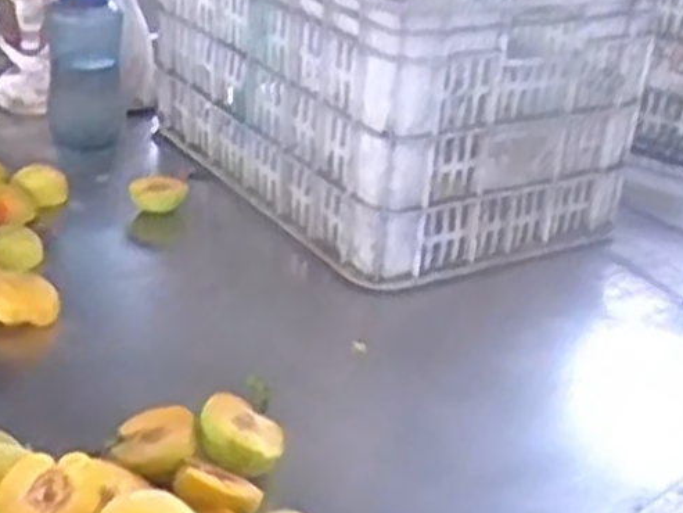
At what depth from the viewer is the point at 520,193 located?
1016 mm

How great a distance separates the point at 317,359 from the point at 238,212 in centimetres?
17.5

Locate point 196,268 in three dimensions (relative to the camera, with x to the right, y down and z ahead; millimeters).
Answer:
(-144, 12, 1057)

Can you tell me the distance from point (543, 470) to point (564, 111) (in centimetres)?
38.4

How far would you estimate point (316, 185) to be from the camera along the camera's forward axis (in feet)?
3.327

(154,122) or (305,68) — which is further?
(154,122)

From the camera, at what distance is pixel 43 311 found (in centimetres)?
87.2

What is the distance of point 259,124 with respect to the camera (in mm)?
1096

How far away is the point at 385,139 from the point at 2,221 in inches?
14.14

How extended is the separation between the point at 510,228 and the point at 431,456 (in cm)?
32.3

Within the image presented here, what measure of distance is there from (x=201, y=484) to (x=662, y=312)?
0.501 metres

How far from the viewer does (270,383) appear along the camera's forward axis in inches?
39.80

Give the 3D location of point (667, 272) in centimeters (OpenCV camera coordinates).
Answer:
(30.6, 1.5, 99.7)

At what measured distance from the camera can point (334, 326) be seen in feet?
3.201

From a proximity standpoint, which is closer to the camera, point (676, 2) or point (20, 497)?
point (20, 497)

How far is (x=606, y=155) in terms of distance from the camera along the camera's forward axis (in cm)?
103.1

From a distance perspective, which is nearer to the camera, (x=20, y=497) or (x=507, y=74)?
(x=20, y=497)

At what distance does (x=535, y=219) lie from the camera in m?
1.032

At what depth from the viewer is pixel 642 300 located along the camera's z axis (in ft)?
3.218

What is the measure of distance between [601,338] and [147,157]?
1.863 ft

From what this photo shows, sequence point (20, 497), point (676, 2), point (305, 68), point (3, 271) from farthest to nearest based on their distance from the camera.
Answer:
point (676, 2), point (305, 68), point (3, 271), point (20, 497)

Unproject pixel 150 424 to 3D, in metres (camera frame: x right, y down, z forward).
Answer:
(-0.123, 0.109, 0.695)

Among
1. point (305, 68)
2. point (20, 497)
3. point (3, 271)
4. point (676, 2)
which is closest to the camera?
point (20, 497)
